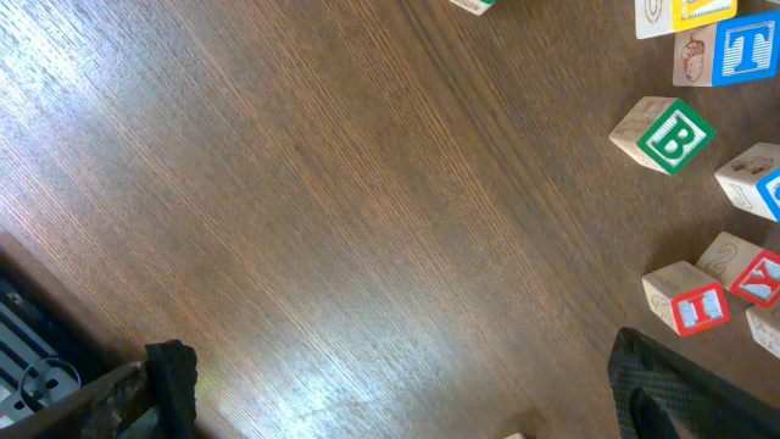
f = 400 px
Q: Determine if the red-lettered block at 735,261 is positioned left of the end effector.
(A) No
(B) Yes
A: (A)
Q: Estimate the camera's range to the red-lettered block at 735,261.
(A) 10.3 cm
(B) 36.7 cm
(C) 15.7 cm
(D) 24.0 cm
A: (D)
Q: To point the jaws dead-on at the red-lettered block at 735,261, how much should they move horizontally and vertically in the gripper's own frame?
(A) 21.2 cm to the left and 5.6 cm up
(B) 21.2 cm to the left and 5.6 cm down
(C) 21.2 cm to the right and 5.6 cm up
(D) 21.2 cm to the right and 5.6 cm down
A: (D)
